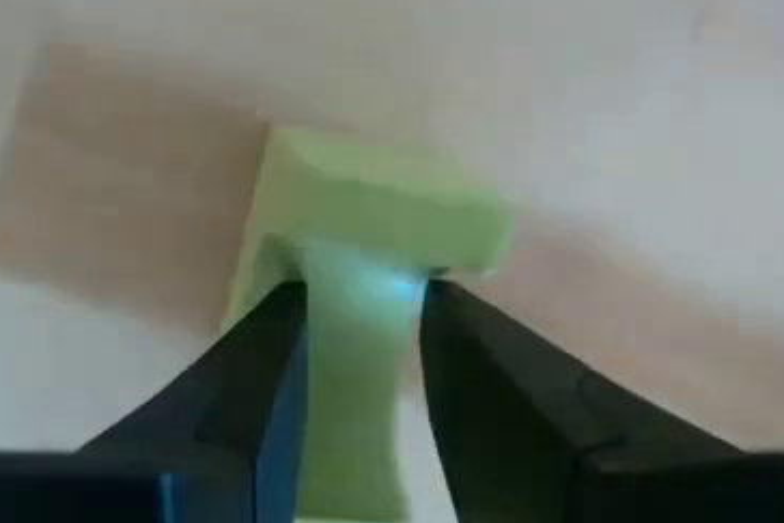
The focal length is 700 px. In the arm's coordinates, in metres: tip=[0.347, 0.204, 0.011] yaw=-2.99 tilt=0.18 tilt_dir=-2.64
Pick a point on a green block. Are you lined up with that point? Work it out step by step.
Green block: pixel (360, 263)
Where the gripper would land: (348, 276)
Gap right in the picture ≈ 0.002 m
Gap up in the picture ≈ 0.002 m
Picture right, in the arm's axes = (cos(yaw), sin(yaw)) = (cos(-2.99), sin(-2.99)) = (-0.989, -0.151)
Picture up, in the arm's axes = (-sin(yaw), cos(yaw)) = (0.151, -0.989)
Move = gap right · picture right + gap up · picture up = 0.002 · (-0.989, -0.151) + 0.002 · (0.151, -0.989) = (-0.002, -0.002) m
New position = tip + move = (0.347, 0.204) + (-0.002, -0.002) = (0.345, 0.202) m
Length of the move = √((-0.002)² + (-0.002)²) = 0.003 m
Lined up (within 0.02 m)? 0.003 < 0.02, so yes
